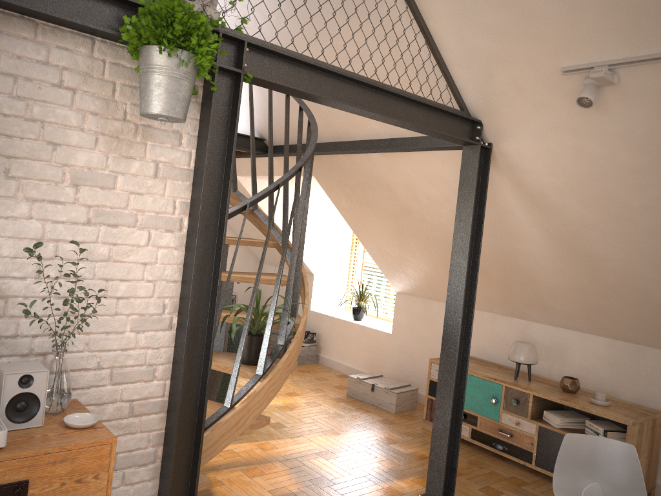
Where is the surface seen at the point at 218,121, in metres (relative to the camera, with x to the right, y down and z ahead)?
(-0.49, -0.45, 2.50)

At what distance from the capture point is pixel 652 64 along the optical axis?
2715mm

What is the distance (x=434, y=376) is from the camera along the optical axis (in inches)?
202

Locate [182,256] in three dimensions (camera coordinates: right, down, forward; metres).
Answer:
(-0.64, 0.14, 2.48)

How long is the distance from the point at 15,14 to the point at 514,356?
4.18 m

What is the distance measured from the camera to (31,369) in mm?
1884

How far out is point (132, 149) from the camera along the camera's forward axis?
2305 mm

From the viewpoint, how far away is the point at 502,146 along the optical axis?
3.71 m

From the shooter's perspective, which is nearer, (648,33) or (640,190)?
(648,33)

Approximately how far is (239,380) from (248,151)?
243cm

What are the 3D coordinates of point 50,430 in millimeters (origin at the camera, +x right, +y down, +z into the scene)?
(-917, 677, 1874)

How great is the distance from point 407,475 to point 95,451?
2877mm

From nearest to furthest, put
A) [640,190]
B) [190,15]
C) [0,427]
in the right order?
1. [0,427]
2. [190,15]
3. [640,190]

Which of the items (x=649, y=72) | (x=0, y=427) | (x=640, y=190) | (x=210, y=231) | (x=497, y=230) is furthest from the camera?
(x=497, y=230)

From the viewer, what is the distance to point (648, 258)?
145 inches

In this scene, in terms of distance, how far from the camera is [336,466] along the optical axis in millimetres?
4153

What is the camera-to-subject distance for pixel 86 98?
2177 millimetres

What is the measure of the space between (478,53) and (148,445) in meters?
2.64

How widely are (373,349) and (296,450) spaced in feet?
7.65

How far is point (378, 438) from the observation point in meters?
4.82

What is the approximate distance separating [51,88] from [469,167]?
8.22 feet

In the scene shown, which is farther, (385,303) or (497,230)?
(385,303)

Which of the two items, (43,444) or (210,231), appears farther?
(210,231)
